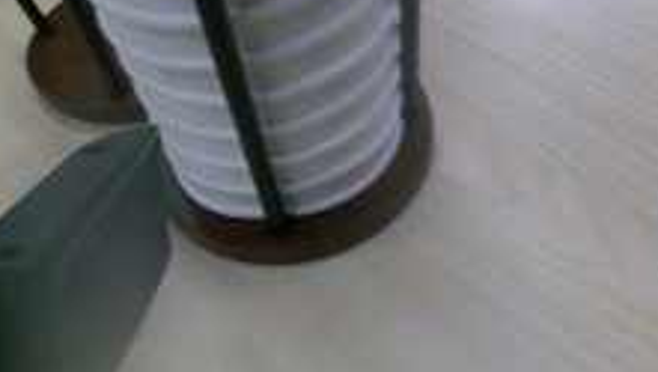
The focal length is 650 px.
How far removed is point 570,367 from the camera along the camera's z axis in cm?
18.7

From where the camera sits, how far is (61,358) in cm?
7.1

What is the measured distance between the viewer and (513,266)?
0.684 feet

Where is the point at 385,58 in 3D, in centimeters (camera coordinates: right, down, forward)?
(1.7, -3.8, 19.0)

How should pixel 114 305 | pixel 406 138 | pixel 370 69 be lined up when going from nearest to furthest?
pixel 114 305, pixel 370 69, pixel 406 138

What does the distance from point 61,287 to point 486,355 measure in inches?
5.82

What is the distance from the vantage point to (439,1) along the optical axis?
295 millimetres

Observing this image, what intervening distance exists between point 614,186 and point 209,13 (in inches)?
6.10

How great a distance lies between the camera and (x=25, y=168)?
0.869 feet

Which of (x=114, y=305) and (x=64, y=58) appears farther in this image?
(x=64, y=58)

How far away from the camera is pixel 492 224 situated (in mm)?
219

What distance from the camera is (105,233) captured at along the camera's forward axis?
3.12 inches

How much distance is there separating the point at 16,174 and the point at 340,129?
14.6cm

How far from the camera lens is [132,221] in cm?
8.6

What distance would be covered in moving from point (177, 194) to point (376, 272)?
75 millimetres

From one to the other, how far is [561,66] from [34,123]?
8.80 inches

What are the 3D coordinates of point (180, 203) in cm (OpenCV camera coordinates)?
(-5.1, 0.6, 22.8)

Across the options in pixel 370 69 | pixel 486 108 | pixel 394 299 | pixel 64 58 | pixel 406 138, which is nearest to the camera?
pixel 370 69

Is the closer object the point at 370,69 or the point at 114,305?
the point at 114,305

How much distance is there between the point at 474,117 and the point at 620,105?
5.6cm

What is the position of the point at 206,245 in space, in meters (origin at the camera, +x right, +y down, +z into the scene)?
(-0.041, 0.019, 0.222)

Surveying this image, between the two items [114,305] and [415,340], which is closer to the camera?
[114,305]

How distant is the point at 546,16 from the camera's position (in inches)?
10.96
